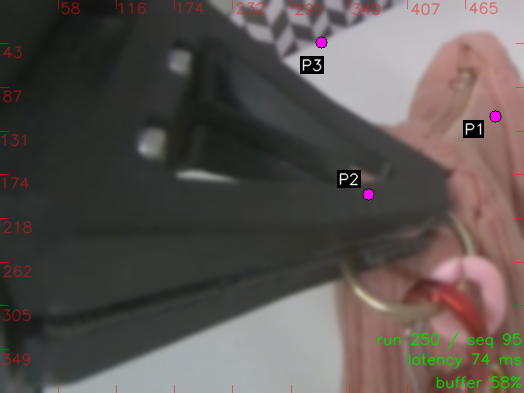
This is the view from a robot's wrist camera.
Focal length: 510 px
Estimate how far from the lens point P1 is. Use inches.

9.1 in.

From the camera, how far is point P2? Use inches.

4.9 in.

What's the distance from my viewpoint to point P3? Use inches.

24.6 in.

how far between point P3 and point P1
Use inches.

16.5 in.

